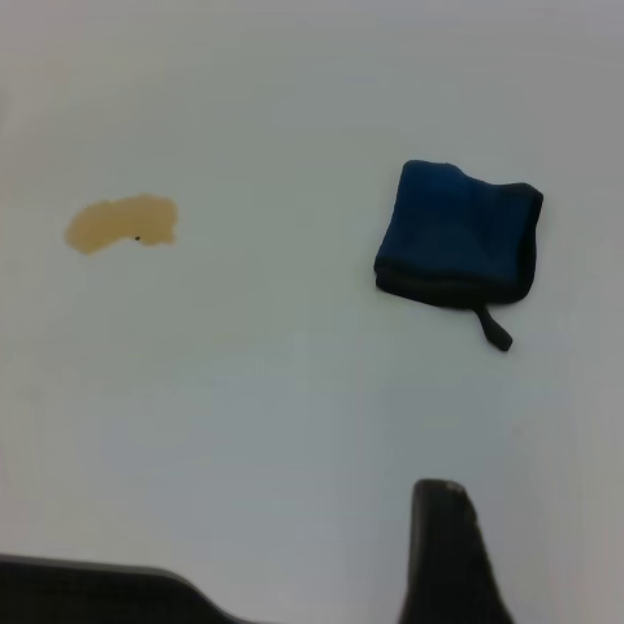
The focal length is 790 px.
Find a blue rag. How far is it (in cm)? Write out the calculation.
Pixel: (458, 246)
Endpoints: (389, 229), (533, 273)
Size in the image = sqrt((533 - 389)**2 + (273 - 229)**2) = 151 px
Physical size ~ 10.2 cm
Depth = focal length * physical size / size in the image = 790 * 10.2 / 151 = 53.4 cm
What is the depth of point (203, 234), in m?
0.589
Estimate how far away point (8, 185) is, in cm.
62.6
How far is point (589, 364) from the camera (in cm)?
51.1
